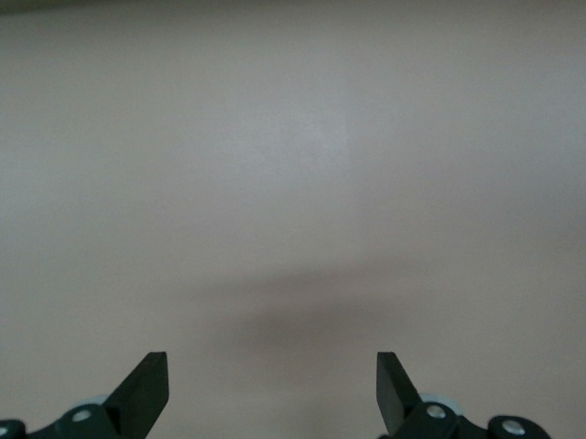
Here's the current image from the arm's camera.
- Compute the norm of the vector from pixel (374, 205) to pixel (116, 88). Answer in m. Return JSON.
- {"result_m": 0.457}
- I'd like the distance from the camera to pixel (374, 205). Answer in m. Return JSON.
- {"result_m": 0.585}
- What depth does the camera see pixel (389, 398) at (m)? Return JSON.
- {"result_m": 0.128}
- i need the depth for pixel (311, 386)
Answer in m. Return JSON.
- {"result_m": 0.618}
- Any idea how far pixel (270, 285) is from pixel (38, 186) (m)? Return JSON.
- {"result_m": 0.418}
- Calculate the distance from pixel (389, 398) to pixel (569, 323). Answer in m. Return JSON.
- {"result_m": 0.656}
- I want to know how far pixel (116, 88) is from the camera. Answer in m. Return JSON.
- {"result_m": 0.566}
